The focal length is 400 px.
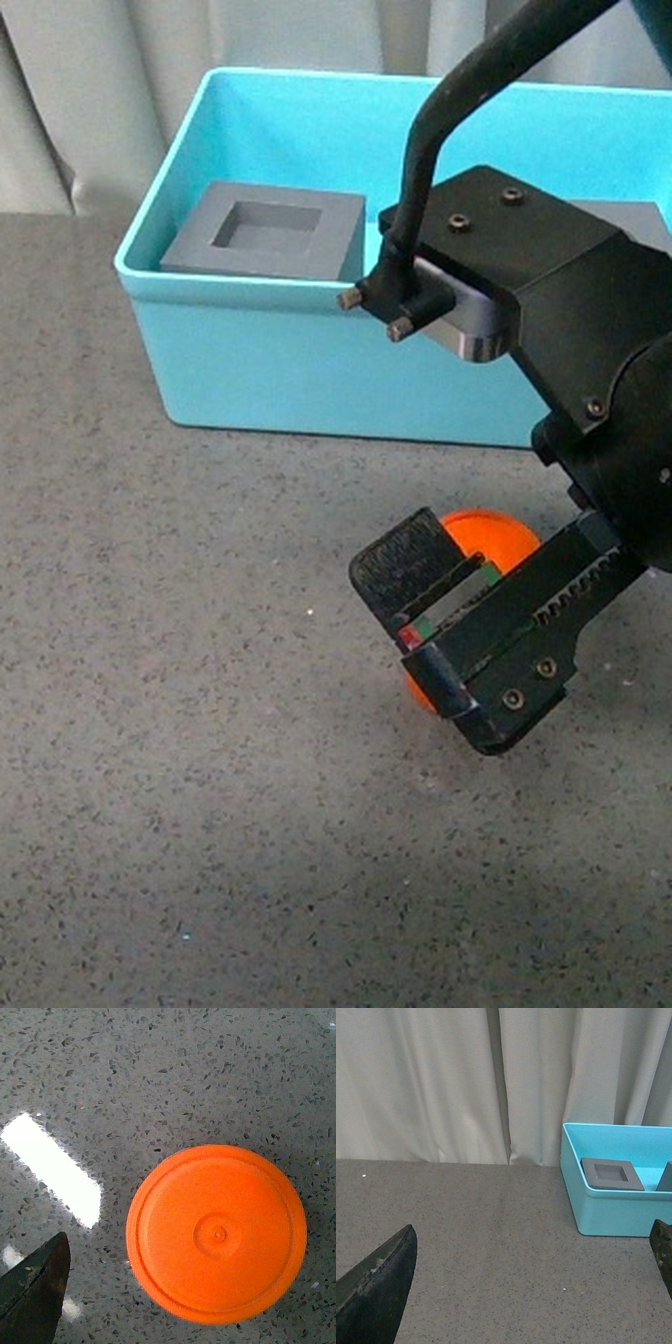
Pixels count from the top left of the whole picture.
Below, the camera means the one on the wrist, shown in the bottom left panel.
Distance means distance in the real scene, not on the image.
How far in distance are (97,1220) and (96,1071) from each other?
0.065m

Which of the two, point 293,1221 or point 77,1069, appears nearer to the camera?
point 293,1221

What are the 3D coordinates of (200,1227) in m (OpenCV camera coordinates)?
(0.008, 0.013, 0.099)

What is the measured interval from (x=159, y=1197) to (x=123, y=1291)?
0.094 metres

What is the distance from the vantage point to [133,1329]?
0.180 metres

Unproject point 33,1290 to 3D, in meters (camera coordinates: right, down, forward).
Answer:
(-0.027, 0.023, 0.082)

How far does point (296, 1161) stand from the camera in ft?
0.570

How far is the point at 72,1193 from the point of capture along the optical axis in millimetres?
177

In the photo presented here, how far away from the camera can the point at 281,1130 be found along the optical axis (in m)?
0.173

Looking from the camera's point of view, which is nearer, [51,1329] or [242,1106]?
[51,1329]

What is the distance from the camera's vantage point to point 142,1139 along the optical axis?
175mm

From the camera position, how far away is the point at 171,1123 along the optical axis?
0.174 metres

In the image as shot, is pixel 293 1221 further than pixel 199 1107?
No

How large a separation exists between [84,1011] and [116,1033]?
1.7cm

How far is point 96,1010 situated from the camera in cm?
17.2

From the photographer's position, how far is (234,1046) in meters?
0.172

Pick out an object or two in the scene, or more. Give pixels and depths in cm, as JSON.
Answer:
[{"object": "orange cylinder", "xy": [217, 1233], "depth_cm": 9.9}]

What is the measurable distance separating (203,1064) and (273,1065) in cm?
3.1
